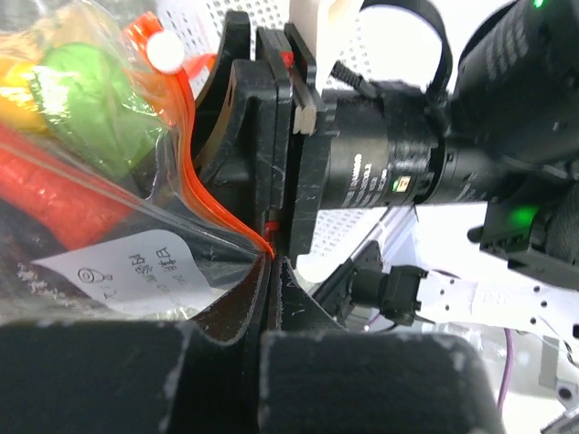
Please report the distance between the lens and the thin orange-red zipper strip at x=195, y=195. [inches] Answer in JSON. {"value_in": 5.4}
